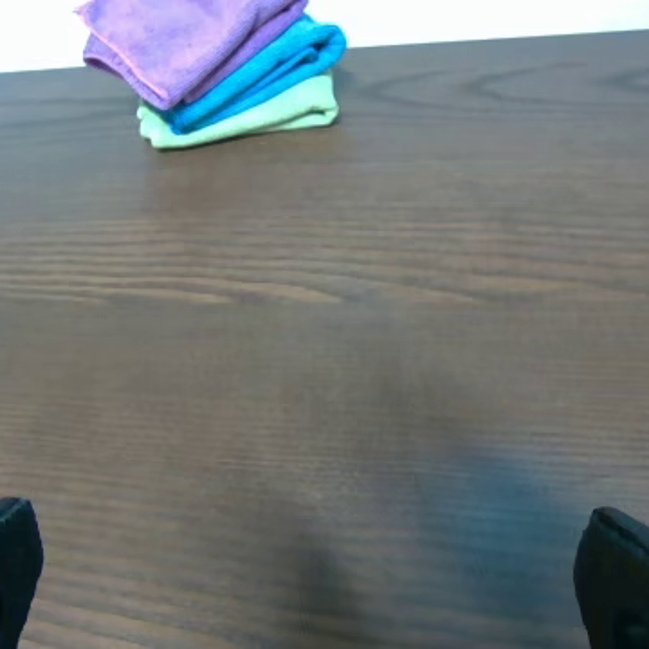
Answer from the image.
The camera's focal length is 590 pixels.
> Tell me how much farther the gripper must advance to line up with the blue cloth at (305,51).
It's 42.0cm.
